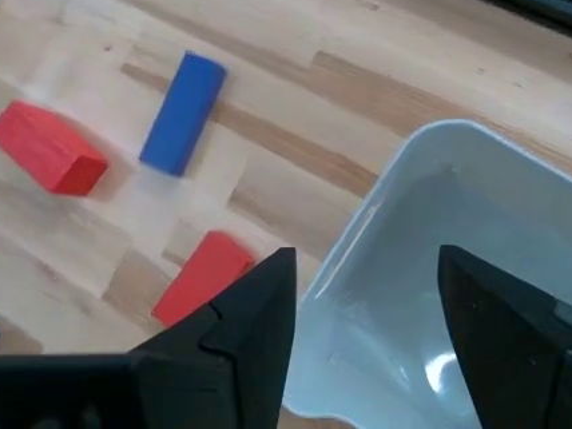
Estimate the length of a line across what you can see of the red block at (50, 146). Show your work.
Real span ≈ 3.9 cm
Edge pixels: (28, 171), (69, 126)
Apparent span = sqrt((69 - 28)^2 + (171 - 126)^2) = 61 px
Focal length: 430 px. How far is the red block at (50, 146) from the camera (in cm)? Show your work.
Depth = focal length * real span / apparent span = 430 * 3.9 / 61 = 27.5 cm
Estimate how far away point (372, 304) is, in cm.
25.5
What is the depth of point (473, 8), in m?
0.265
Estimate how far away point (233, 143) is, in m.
0.276
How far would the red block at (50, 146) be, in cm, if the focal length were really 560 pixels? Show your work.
Depth = focal length * real span / apparent span = 560 * 3.9 / 61 = 35.8 cm
